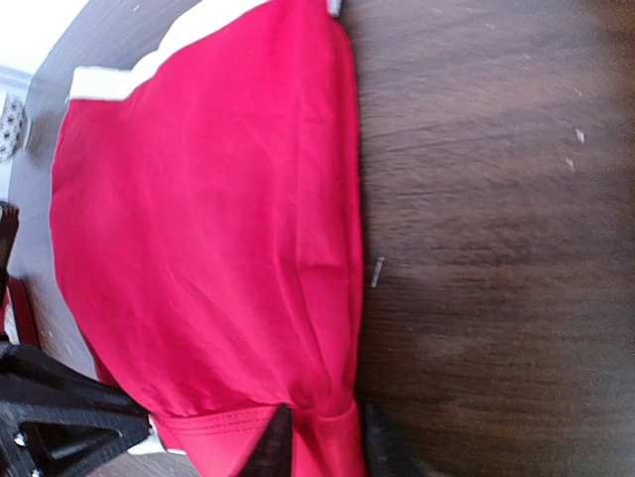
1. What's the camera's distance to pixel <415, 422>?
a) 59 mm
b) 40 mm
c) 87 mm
c
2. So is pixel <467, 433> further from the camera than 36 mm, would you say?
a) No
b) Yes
b
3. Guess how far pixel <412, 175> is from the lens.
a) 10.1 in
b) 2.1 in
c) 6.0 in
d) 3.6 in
d
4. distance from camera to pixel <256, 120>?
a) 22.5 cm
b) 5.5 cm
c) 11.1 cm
c
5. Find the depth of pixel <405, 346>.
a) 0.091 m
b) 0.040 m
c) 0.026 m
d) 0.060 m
a
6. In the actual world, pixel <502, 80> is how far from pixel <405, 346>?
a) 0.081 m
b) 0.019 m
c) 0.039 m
a
